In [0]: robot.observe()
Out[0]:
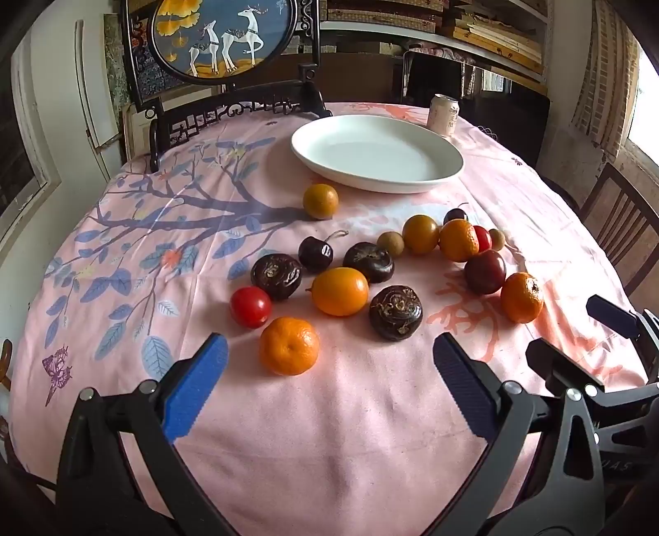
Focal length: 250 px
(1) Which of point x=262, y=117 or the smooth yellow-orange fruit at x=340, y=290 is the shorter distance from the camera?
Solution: smooth yellow-orange fruit at x=340, y=290
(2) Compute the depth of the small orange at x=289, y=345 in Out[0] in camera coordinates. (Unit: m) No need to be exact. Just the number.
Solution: 0.14
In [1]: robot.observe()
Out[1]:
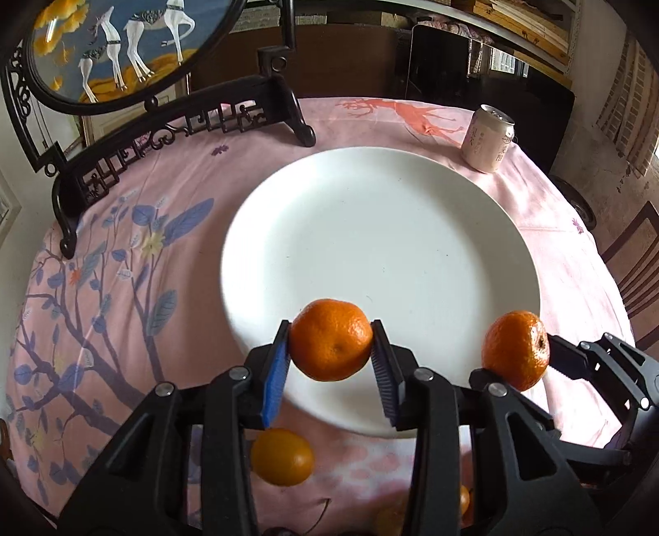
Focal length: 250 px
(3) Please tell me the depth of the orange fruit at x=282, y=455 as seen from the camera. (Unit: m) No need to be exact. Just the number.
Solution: 0.10
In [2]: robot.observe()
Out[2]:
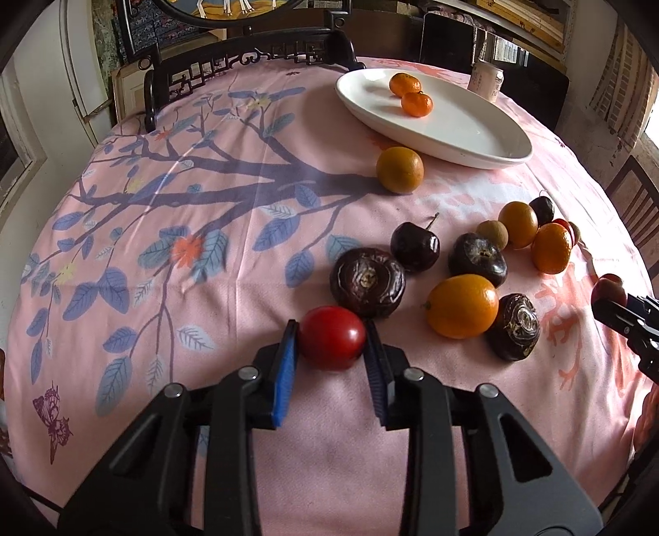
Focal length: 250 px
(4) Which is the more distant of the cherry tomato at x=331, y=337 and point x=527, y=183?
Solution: point x=527, y=183
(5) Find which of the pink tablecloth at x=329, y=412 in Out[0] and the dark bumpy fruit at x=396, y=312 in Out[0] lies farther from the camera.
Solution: dark bumpy fruit
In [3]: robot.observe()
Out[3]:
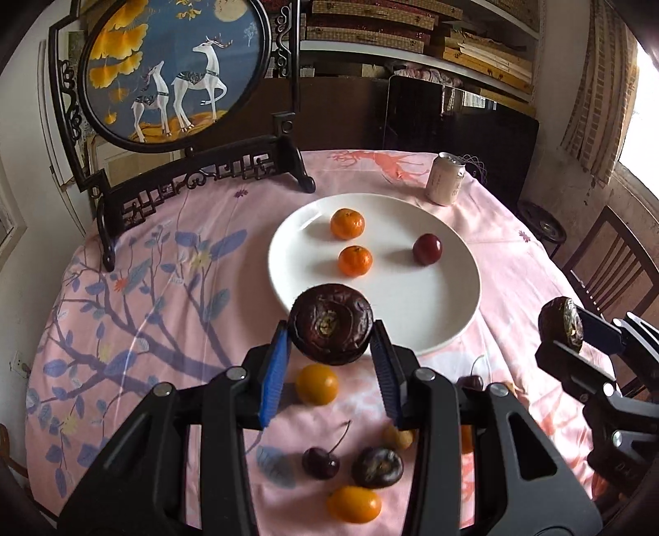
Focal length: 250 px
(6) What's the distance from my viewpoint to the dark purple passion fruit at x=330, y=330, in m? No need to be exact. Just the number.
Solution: 0.11
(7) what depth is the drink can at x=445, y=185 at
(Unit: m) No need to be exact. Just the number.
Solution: 0.41
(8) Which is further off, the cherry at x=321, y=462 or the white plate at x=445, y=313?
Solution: white plate
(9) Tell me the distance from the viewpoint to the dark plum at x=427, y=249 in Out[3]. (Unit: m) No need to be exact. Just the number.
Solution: 0.30
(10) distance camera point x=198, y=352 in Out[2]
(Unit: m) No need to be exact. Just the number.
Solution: 0.12
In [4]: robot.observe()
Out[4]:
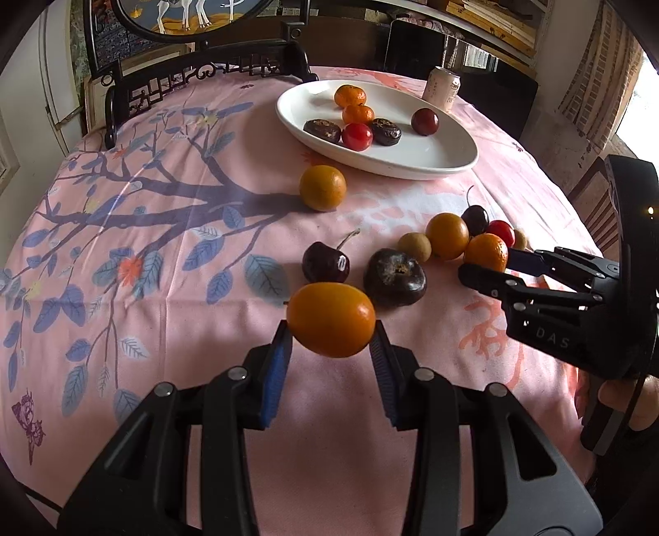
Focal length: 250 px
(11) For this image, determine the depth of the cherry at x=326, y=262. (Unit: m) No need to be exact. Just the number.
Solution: 0.15
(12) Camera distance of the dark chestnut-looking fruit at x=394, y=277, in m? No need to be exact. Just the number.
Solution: 0.15
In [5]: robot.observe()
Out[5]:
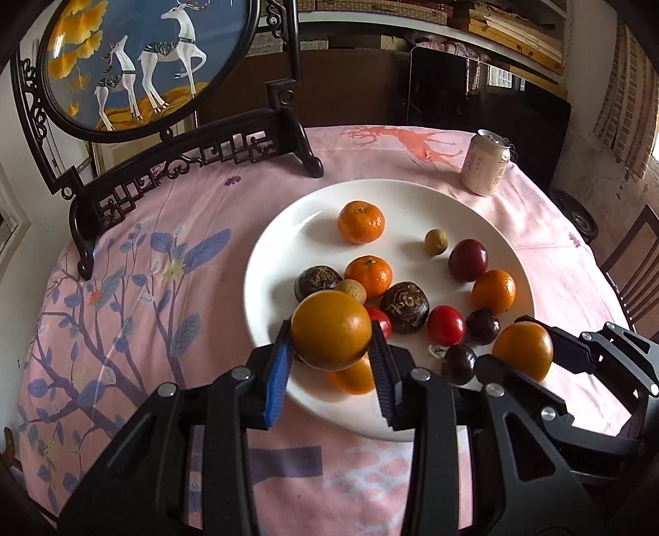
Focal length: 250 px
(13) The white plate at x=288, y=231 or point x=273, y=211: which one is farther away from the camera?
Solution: point x=273, y=211
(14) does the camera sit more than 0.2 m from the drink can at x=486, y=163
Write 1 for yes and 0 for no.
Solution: 1
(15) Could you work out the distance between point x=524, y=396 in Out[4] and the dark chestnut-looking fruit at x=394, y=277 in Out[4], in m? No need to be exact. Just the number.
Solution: 0.14
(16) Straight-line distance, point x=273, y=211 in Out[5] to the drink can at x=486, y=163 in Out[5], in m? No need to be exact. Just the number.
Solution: 0.29
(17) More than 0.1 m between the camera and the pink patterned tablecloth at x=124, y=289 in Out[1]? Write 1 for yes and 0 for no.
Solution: 1
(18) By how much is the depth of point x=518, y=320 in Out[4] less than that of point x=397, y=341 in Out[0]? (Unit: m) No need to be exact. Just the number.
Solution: 0.07
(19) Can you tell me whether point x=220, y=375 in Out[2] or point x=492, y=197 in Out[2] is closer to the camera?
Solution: point x=220, y=375 in Out[2]
